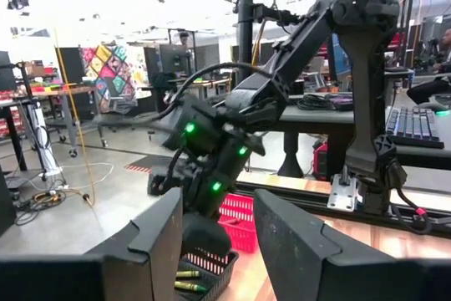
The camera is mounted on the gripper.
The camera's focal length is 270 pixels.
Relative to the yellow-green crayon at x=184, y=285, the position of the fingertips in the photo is higher.
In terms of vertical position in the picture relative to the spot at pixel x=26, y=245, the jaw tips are further up.
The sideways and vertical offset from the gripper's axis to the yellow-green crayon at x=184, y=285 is 27 millimetres left and 282 millimetres down.
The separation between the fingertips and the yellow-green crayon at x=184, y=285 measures 364 millimetres.
